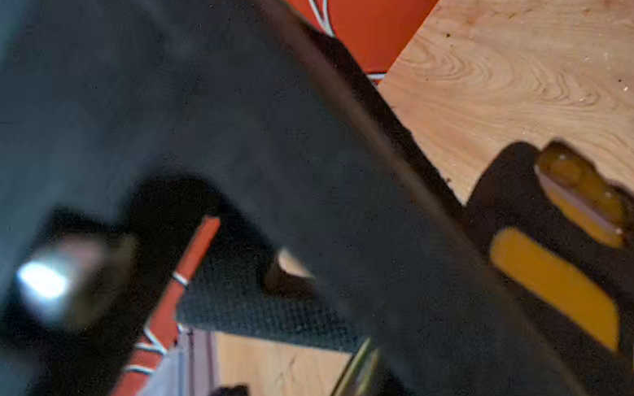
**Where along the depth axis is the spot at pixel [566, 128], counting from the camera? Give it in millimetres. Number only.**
352

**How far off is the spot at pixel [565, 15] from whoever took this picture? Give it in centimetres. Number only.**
41.4

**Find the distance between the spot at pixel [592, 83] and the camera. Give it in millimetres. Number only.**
350

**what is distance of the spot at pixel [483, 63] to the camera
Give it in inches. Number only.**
19.1

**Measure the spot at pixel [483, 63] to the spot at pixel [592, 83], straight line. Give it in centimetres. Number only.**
14.8

